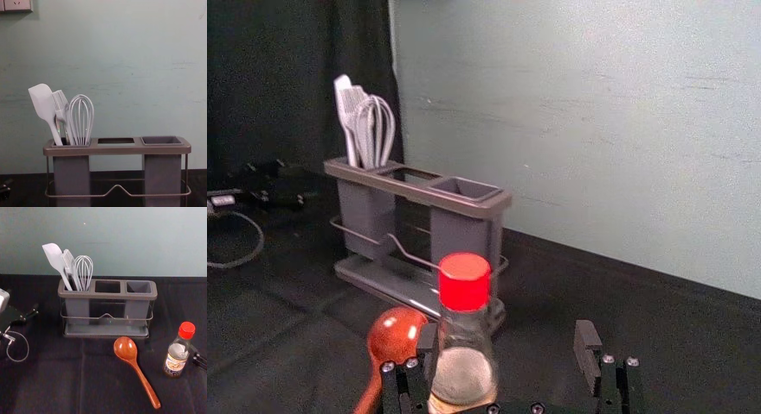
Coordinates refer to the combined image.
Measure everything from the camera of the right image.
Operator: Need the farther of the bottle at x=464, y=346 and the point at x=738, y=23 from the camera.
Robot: The point at x=738, y=23 lies farther out.
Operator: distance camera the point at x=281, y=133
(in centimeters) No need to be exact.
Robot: Approximately 89 centimeters.
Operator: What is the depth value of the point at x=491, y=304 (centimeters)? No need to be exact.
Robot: Depth: 38 centimeters.
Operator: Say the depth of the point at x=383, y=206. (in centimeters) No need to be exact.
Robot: 42 centimeters.
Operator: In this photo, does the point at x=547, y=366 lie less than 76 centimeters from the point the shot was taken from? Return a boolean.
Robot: true
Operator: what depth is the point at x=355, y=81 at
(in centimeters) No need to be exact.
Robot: I'd say 95 centimeters.
